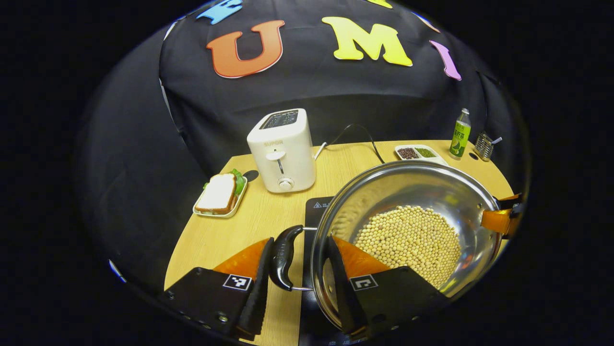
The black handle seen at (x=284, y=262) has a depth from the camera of 0.11 metres.
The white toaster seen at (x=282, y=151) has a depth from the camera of 0.28 metres.
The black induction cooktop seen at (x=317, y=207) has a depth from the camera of 0.25 metres.
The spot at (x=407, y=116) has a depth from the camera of 0.51 metres.
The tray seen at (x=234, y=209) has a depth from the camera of 0.30 metres.
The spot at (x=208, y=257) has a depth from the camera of 0.21 metres.
